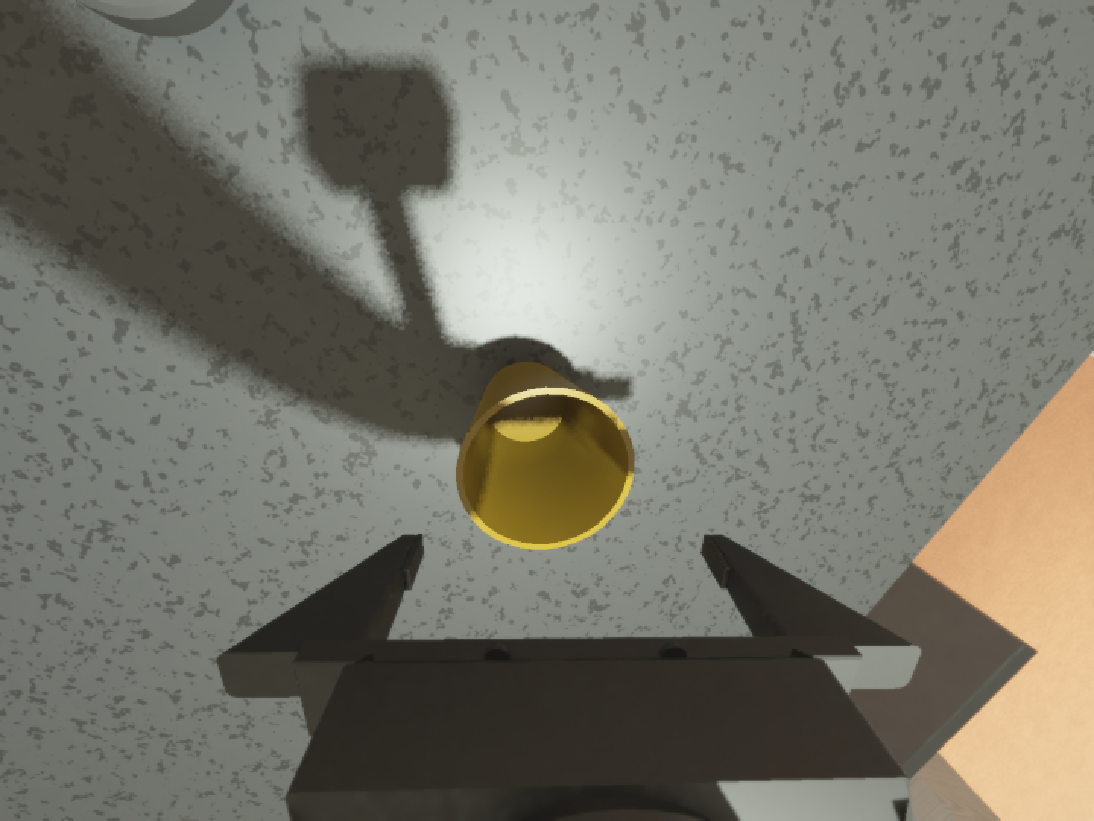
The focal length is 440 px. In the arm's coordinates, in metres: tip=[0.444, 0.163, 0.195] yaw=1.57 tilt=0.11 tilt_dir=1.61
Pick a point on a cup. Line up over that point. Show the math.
Cup: at (543, 459)
Spot straight below the gripper: (520, 391)
Error right in the picture ≈ 0.012 m
Error up in the picture ≈ -0.037 m
Picture right, in the arm's axes = (cos(yaw), sin(yaw)) = (cos(1.57), sin(1.57)) = (0.001, 1.000)
Picture up, in the arm's axes = (-sin(yaw), cos(yaw)) = (-1.000, 0.001)
Move = error right · picture right + error up · picture up = 0.012 · (0.001, 1.000) + (-0.037) · (-1.000, 0.001) = (0.037, 0.012) m
Target = tip + move = (0.444, 0.163) + (0.037, 0.012) = (0.481, 0.175) m
Distance to move = √(0.037² + 0.012²) = 0.039 m
Already lined up (within 0.02 m)? 0.039 ≥ 0.02, so no
